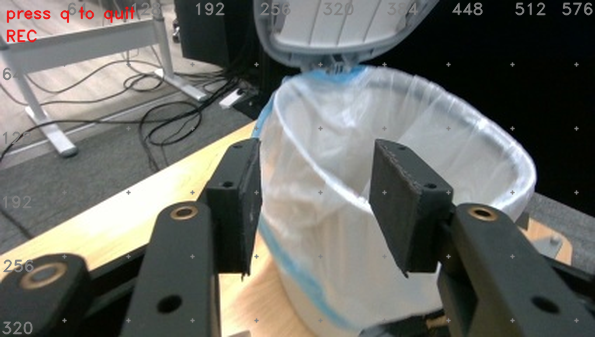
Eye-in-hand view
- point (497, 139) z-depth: 26.2 cm
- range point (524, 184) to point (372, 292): 13.2 cm
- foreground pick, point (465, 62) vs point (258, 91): point (465, 62)
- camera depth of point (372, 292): 21.8 cm
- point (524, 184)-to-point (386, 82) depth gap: 12.6 cm
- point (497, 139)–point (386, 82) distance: 12.8 cm
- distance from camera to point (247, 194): 8.6 cm
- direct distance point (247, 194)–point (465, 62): 134.4 cm
